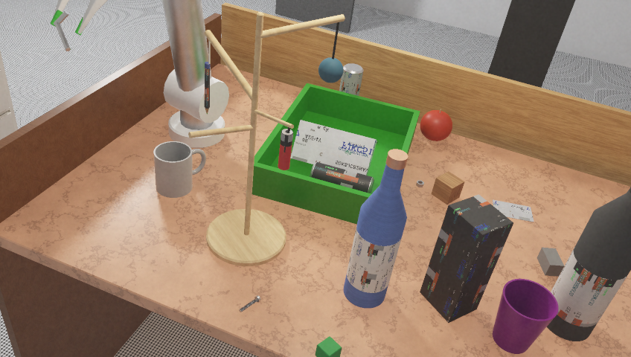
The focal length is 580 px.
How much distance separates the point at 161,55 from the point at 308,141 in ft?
1.41

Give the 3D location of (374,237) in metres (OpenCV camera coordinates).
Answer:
(0.093, 0.093, 0.908)

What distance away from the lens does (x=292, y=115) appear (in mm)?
1379

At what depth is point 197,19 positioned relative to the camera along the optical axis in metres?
1.16

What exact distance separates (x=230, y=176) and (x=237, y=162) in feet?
0.18

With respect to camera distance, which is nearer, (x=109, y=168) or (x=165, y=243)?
(x=165, y=243)

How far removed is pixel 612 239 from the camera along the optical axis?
870mm

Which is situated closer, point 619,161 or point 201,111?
point 201,111

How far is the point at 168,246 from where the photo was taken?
106.9 cm

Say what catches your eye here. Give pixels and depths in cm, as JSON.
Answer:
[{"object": "cube", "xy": [447, 187], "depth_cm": 125.3}, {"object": "box", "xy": [332, 147], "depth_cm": 128.4}, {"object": "bottle", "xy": [377, 237], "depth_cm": 90.7}, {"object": "hex key", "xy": [60, 31], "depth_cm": 95.4}]

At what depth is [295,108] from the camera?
138.8 cm

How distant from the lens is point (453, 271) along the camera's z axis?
0.95 metres

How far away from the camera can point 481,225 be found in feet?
2.93

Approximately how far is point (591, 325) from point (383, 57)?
849 millimetres

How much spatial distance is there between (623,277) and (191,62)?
0.90 metres

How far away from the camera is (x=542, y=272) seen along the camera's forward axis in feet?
3.71

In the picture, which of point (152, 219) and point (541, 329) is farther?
point (152, 219)

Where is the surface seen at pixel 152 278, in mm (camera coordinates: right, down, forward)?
(-283, 174, 1002)
